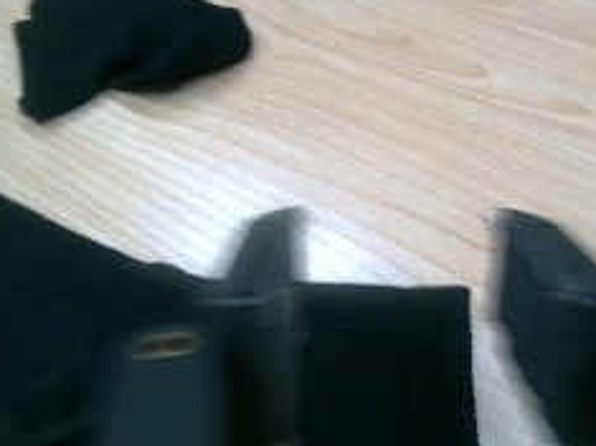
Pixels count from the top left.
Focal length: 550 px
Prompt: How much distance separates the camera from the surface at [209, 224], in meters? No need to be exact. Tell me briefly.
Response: The distance between the lens and the surface at [209, 224] is 0.21 metres.

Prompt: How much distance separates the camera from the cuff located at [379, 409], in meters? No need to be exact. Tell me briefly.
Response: The distance between the lens and the cuff located at [379, 409] is 0.16 metres.

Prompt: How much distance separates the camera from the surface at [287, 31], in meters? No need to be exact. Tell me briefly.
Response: The distance between the lens and the surface at [287, 31] is 0.28 metres.

